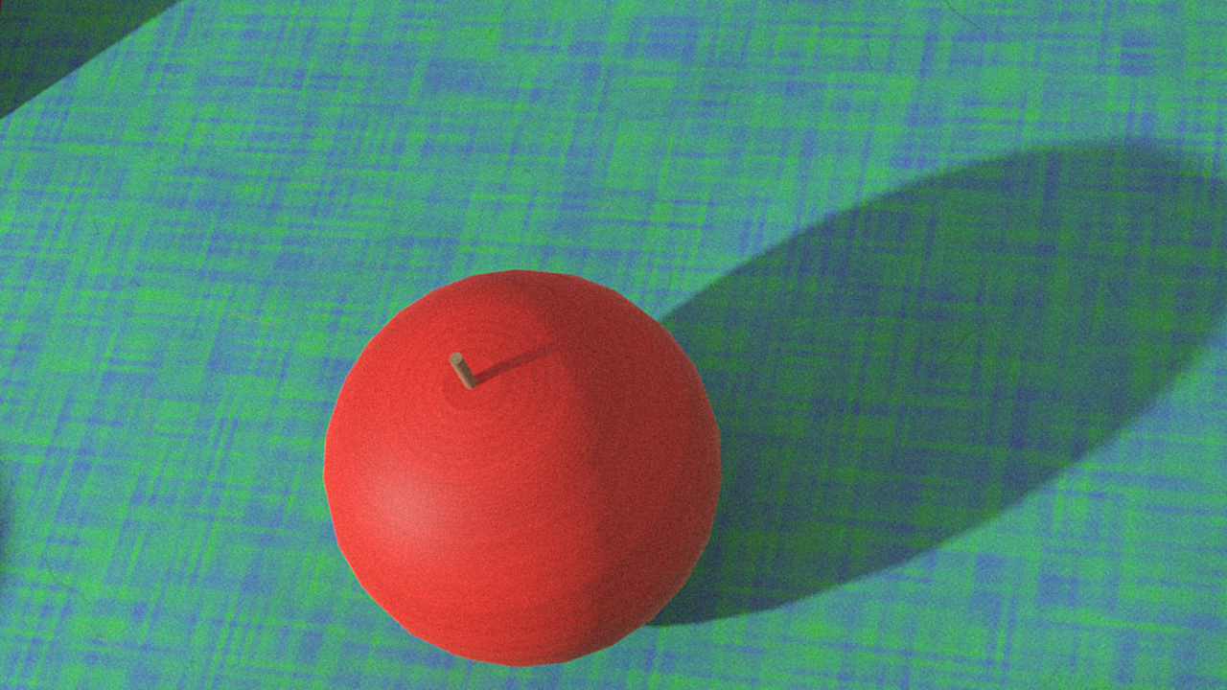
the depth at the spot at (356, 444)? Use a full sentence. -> The range from the camera to the spot at (356, 444) is 42.5 centimeters.
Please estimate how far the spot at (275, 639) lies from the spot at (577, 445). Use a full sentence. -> The spot at (577, 445) lies at a distance from the spot at (275, 639) of about 11.1 centimeters.
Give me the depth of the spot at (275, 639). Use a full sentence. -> The camera is separated from the spot at (275, 639) by 48.6 centimeters.
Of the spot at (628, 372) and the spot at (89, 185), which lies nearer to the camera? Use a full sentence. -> In the comparison between the spot at (628, 372) and the spot at (89, 185), the closer to the camera is the spot at (628, 372).
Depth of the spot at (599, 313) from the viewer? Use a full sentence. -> The estimated depth of the spot at (599, 313) from the camera is 43.0 centimeters.
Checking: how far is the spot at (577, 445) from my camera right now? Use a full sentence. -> The picture puts the spot at (577, 445) at a depth of 41.2 centimeters.
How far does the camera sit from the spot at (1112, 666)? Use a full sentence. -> The range from the camera to the spot at (1112, 666) is 43.9 centimeters.
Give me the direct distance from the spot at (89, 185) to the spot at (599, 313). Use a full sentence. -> The Euclidean distance from the spot at (89, 185) to the spot at (599, 313) measures 19.0 centimeters.
